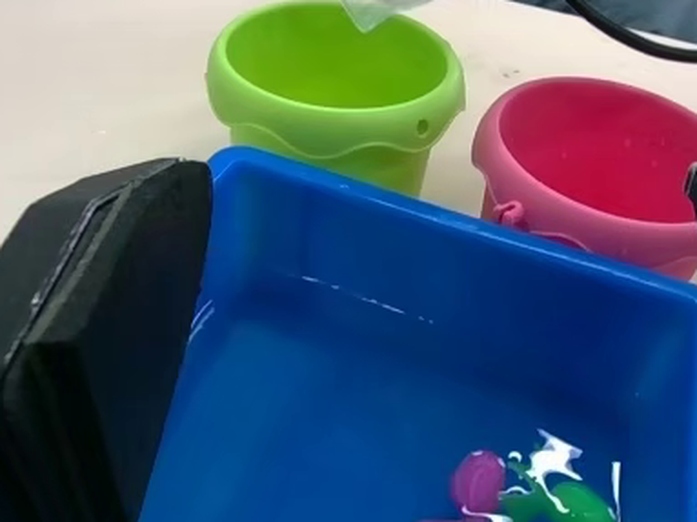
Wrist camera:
[request] What's the distance from my viewpoint to pixel (153, 166)? Use centimeters. Digits only.
[reply] 8.7
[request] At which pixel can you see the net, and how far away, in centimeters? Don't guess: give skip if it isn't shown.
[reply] skip
[request] What's the distance to the pink bucket near (610, 168) from the camera position? Use centimeters. Digits only. Don't guess: give skip if it isn't shown.
[reply] 34.0
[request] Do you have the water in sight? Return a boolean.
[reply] false
